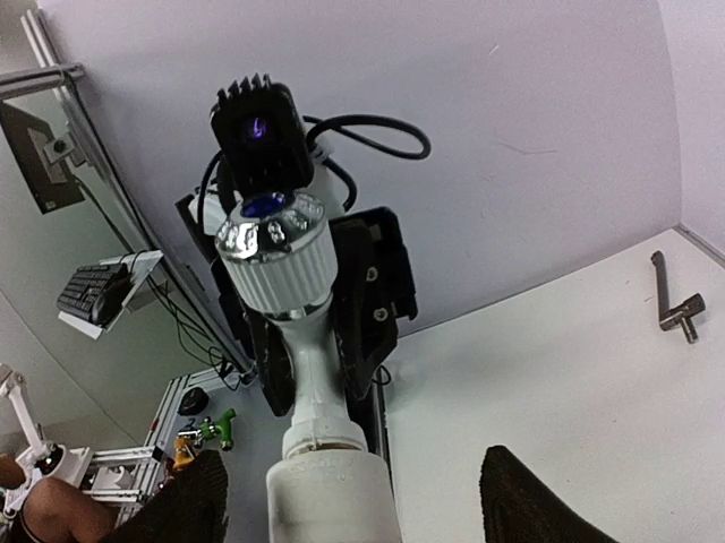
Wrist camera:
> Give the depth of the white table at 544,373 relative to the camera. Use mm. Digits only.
555
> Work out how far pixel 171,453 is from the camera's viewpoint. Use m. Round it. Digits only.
0.71
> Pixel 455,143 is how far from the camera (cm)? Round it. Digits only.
61
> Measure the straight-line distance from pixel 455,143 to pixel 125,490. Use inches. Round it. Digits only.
38
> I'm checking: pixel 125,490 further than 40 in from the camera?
no
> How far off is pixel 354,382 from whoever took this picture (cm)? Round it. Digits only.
13
